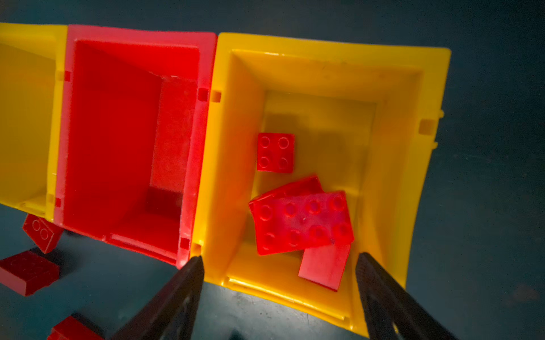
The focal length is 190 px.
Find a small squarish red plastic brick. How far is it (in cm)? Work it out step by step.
Pixel: (275, 144)
Edge pixels: (257, 152), (293, 153)
Apparent size = √((293 - 257)² + (153 - 152)²) = 36 px
True size ≈ 3.1 cm
Distance from the camera = focal length × true size / apparent size = 190 × 3.1 / 36 = 16.4 cm
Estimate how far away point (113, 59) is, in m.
0.155
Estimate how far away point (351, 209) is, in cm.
16.8
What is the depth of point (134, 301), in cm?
23.7
